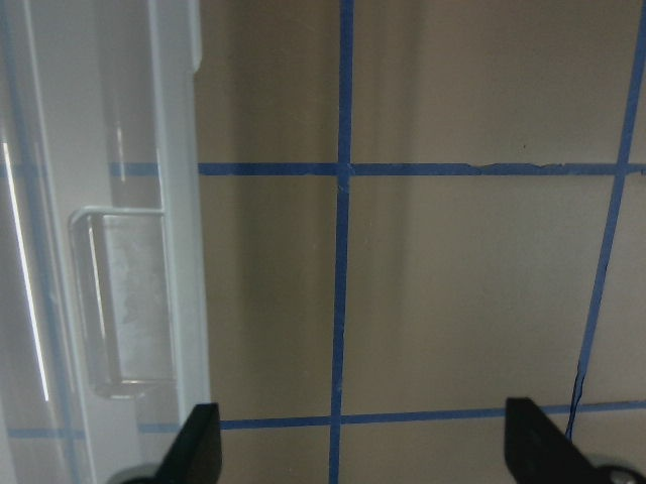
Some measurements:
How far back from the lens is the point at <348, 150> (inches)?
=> About 15 inches
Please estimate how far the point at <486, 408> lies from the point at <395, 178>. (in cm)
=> About 25 centimetres
